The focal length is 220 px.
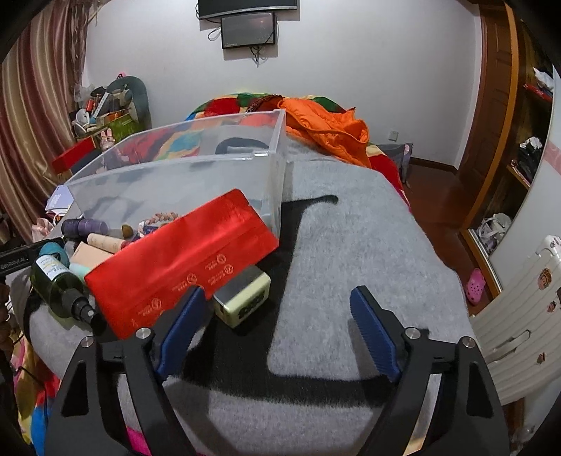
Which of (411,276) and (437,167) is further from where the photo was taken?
(437,167)

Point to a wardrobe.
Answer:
(508, 140)

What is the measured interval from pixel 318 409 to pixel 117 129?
1933 millimetres

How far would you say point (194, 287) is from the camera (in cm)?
10.2

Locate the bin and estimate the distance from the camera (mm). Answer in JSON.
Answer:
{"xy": [196, 172], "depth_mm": 148}

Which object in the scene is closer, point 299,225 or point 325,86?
point 299,225

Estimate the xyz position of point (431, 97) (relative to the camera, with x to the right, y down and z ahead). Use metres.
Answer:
(1.375, -1.197, 1.260)

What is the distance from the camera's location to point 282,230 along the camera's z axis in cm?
18.9

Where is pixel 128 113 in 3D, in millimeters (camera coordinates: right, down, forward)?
(-1248, -1006, 1306)

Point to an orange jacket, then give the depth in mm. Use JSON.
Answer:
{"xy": [326, 129], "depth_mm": 469}

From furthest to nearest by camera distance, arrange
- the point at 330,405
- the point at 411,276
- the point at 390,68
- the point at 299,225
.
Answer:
the point at 390,68
the point at 299,225
the point at 411,276
the point at 330,405

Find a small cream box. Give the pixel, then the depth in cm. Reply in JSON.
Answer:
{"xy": [241, 294], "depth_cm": 11.6}

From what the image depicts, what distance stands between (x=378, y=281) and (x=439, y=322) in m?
0.060

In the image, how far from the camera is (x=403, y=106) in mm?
1394

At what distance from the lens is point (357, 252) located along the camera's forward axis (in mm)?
168

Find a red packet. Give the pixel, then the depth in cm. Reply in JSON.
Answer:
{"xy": [182, 260], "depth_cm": 11.9}

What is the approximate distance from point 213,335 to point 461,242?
1.508 m

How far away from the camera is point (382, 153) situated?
673mm

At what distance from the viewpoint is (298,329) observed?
12.4 cm

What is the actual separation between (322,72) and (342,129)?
4.087 feet

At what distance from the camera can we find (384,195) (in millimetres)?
238

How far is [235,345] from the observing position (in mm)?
114
